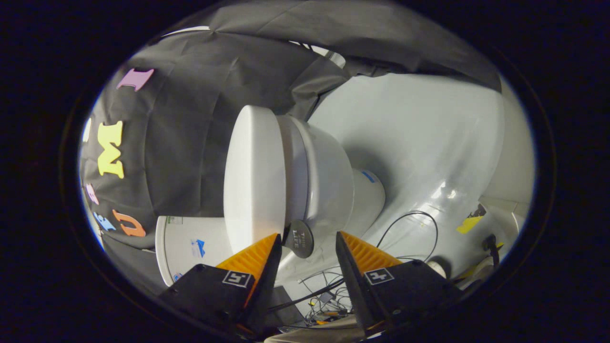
distance camera to the white tank located at (190, 243)	35 centimeters
distance camera to the pale grey floor located at (429, 133)	37 centimeters
distance camera to the point at (221, 83)	62 centimeters
distance camera to the point at (391, 181)	48 centimeters
distance camera to the point at (405, 246)	36 centimeters
distance camera to the point at (417, 187)	39 centimeters
which nearer the point at (215, 237) or the point at (214, 201)	The point at (215, 237)
